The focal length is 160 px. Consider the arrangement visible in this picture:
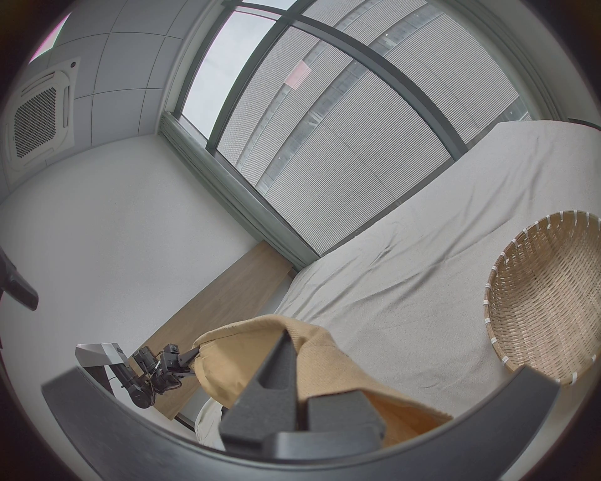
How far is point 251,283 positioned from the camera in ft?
3.976

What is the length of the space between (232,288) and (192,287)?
284 millimetres

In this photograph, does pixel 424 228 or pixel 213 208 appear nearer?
pixel 424 228

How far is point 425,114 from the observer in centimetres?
65.0

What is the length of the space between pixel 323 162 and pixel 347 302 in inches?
39.04

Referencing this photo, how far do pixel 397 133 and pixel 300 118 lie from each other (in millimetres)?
702

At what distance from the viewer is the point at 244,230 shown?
155.1 centimetres

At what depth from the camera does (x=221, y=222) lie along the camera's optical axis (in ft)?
4.708

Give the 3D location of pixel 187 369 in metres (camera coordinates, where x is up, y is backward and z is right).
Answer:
(-0.299, -0.265, -0.263)

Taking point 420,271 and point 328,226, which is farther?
point 328,226

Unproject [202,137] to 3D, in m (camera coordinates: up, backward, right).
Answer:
(1.173, -1.481, -1.109)

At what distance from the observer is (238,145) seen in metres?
1.370

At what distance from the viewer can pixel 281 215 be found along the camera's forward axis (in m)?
1.514

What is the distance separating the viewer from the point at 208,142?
4.637 feet

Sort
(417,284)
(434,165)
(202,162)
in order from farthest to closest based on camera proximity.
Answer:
(202,162) > (434,165) > (417,284)

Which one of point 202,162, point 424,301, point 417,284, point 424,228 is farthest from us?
point 202,162

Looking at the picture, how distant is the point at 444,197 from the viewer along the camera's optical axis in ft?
1.808

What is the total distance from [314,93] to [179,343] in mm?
1857

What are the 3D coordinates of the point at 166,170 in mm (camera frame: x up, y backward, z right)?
(727, -1292, -1378)

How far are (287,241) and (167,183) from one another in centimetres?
130.2

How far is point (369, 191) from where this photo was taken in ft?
3.575

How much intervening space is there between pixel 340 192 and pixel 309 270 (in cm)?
67.1

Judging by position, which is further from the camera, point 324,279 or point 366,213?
point 366,213
